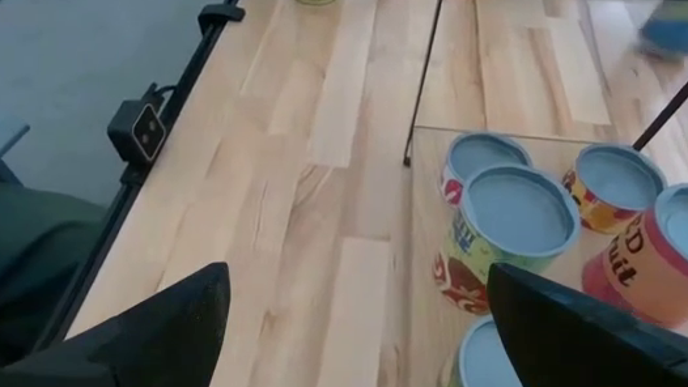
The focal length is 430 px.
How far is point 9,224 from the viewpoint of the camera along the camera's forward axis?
473mm

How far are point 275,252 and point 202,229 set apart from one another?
2.79 inches

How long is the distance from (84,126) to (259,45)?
4.368ft

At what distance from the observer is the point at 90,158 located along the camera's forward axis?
145.0cm

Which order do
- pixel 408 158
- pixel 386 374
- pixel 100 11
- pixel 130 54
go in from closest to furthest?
pixel 386 374 < pixel 408 158 < pixel 130 54 < pixel 100 11

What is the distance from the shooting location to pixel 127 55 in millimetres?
1811

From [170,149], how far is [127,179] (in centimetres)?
5.2

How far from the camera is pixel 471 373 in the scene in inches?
8.40

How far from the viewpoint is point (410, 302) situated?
0.30 meters

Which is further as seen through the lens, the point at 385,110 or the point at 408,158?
the point at 385,110

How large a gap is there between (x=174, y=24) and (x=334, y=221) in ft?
6.38

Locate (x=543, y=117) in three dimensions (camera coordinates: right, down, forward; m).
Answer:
(0.216, -0.083, 0.472)

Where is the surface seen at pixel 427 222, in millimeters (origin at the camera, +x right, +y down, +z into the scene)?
(64, 23, 331)

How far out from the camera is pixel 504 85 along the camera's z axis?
19.77 inches

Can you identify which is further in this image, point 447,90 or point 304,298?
point 447,90

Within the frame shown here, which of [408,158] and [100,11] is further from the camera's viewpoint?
[100,11]

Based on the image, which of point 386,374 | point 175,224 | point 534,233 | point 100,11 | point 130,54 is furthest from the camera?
point 100,11

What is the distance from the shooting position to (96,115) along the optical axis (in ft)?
5.19

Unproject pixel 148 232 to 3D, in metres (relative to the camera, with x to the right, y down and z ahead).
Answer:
(-0.173, 0.034, 0.368)

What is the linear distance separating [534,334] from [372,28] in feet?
1.76

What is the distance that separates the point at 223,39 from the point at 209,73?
0.228 feet

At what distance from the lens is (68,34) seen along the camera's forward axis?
74.63 inches

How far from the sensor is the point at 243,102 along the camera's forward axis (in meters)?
0.47
